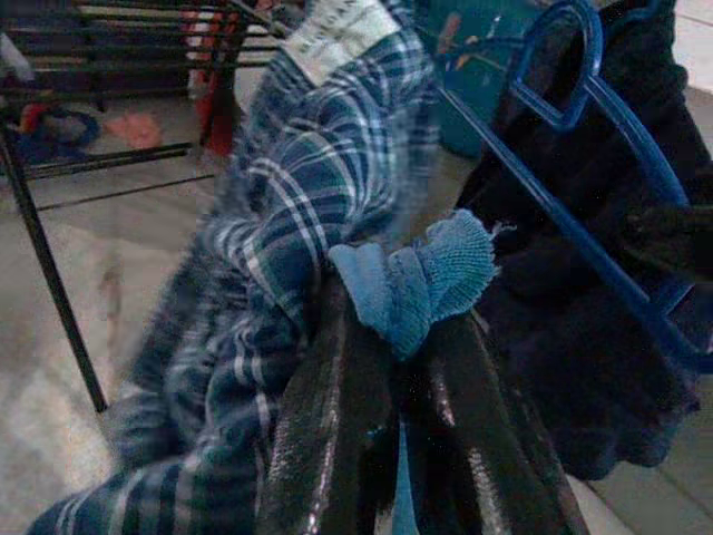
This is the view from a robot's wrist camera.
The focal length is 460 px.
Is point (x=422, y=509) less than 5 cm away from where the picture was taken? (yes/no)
no

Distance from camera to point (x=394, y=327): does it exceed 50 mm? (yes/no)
yes

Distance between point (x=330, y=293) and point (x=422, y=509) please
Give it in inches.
My estimate is 1.4 in.

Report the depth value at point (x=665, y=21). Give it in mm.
It's roughly 349 mm from the lens.

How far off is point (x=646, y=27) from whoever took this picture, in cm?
Looks like 35.4 cm.

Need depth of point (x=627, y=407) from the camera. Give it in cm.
Roughly 35.0 cm.

